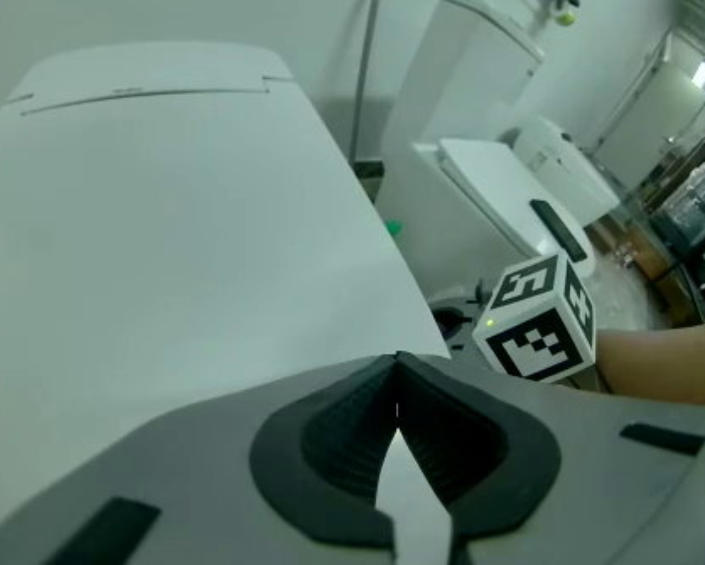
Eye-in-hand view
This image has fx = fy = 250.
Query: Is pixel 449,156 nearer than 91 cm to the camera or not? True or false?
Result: True
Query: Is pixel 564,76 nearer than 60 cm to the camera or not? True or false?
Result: False
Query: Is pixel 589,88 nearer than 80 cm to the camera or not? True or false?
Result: False
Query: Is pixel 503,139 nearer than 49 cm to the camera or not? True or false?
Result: False
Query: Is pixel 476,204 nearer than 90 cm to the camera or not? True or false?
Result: True
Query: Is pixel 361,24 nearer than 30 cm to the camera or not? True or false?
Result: False
